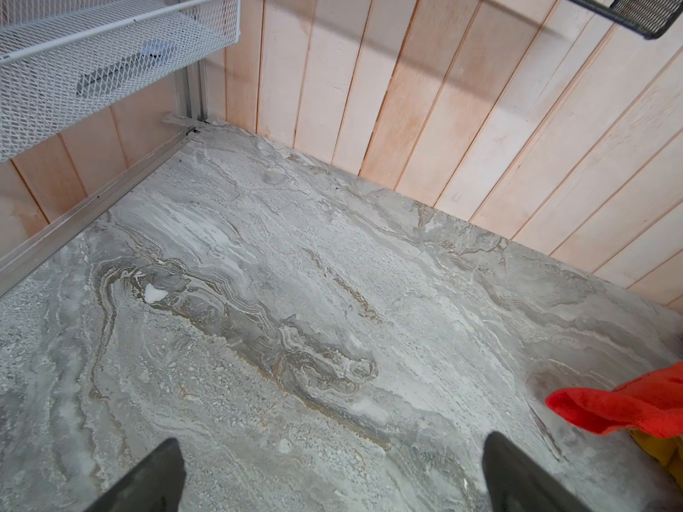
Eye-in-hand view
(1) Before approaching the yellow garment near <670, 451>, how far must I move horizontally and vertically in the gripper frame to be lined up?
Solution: right: 34.7 cm and down: 19.7 cm
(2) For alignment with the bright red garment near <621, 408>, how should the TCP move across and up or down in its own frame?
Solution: right: 26.4 cm and down: 13.3 cm
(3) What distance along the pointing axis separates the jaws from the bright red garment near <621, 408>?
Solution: 13.1 cm
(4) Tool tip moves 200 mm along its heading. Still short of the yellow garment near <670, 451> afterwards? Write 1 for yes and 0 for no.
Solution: 0
